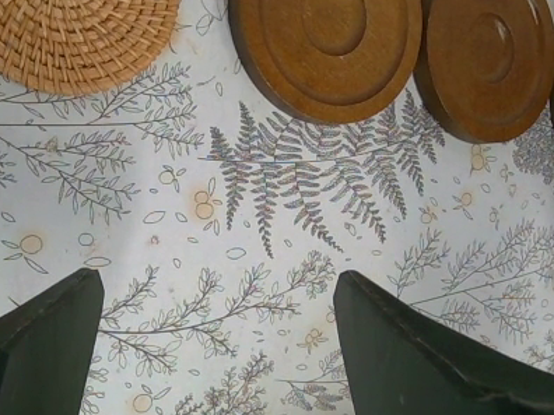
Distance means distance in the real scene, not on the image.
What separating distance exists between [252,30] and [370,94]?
0.073m

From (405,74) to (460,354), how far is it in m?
0.228

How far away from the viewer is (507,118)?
1.101 feet

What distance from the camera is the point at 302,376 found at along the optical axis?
0.288 metres

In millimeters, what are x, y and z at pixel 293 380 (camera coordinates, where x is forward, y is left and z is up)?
(285, -8, -91)

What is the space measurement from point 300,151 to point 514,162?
0.526ft

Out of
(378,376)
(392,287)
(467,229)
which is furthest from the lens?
(467,229)

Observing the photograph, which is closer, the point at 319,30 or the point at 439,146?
the point at 319,30

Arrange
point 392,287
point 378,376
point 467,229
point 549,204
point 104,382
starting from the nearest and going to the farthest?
point 378,376 < point 104,382 < point 392,287 < point 467,229 < point 549,204

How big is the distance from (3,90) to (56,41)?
0.029 m

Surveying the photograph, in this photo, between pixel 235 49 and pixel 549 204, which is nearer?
pixel 235 49

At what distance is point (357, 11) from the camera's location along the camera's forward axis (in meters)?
0.281

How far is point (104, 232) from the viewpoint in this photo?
0.231 meters

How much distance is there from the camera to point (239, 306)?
0.266 meters

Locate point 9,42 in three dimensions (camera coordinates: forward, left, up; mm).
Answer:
(202, 104, 64)

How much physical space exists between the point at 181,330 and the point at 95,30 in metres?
0.138

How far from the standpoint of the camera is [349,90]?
280mm

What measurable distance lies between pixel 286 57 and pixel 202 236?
0.094 m

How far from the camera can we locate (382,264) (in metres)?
0.310

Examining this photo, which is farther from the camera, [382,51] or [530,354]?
[530,354]

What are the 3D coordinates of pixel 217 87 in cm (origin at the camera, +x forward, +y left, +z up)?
(25.3, 2.8, 5.6)

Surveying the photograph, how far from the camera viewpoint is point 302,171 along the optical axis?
0.917ft

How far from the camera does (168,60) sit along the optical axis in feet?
0.787
